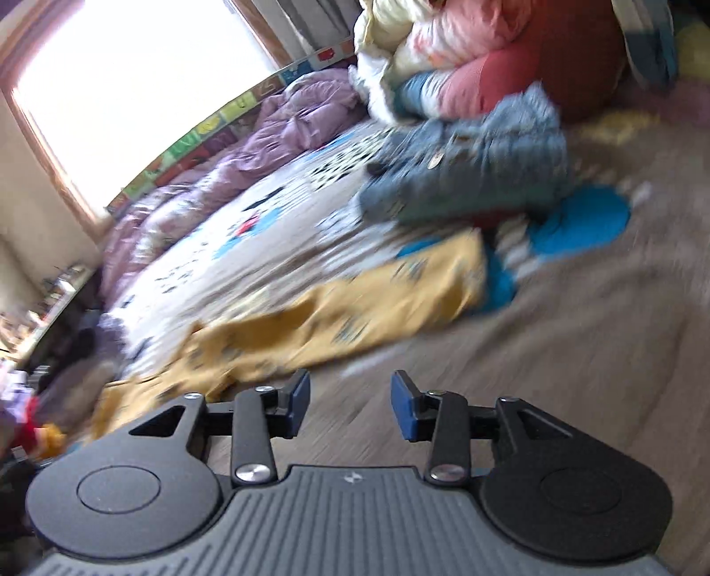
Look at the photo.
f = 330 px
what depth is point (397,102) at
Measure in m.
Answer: 0.719 metres
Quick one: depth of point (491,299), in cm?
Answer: 20.4 centimetres
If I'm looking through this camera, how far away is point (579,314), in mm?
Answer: 157 millimetres
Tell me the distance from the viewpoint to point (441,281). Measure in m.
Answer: 0.233 metres
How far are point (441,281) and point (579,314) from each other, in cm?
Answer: 10.3 centimetres
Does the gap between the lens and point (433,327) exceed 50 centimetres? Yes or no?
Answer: No
